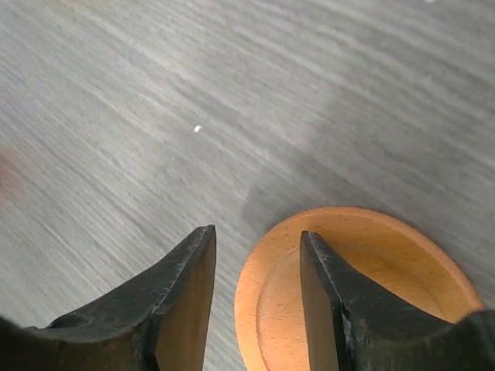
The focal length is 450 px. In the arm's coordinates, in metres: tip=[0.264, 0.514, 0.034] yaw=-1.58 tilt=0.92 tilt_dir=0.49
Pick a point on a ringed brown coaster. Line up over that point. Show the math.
Ringed brown coaster: pixel (382, 245)
Spot straight below the gripper: (271, 234)
Error right in the picture ≈ 0.039 m
Error up in the picture ≈ 0.000 m
Picture right, in the arm's axes = (cos(yaw), sin(yaw)) = (cos(-1.58), sin(-1.58)) = (-0.009, -1.000)
Picture up, in the arm's axes = (-sin(yaw), cos(yaw)) = (1.000, -0.009)
Move = error right × picture right + error up × picture up = 0.039 × (-0.009, -1.000) + 0.000 × (1.000, -0.009) = (0.000, -0.039) m
Goal = tip + move = (0.264, 0.514) + (0.000, -0.039) = (0.264, 0.475) m
Length of the move = √(0.000² + (-0.039)²) = 0.039 m
Lined up to begin with (within 0.02 m)? 0.039 ≥ 0.02, so no
